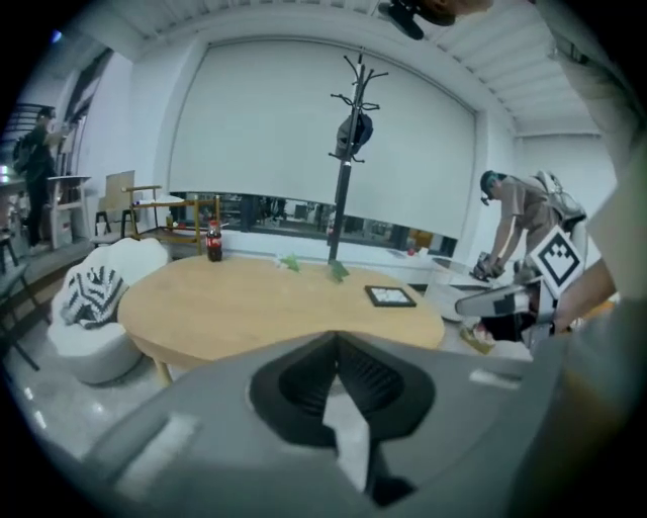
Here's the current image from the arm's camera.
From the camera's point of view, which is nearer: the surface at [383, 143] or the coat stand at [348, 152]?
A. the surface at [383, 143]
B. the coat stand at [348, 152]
B.
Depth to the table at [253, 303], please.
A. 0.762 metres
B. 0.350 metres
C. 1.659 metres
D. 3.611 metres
B.
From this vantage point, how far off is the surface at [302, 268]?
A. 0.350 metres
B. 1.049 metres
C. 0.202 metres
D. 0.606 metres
D.
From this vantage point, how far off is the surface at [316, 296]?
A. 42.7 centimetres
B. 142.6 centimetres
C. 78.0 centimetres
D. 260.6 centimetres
A.
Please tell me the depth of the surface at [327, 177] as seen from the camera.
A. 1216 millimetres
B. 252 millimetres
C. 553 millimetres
A.
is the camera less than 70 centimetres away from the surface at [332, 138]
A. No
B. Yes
A.
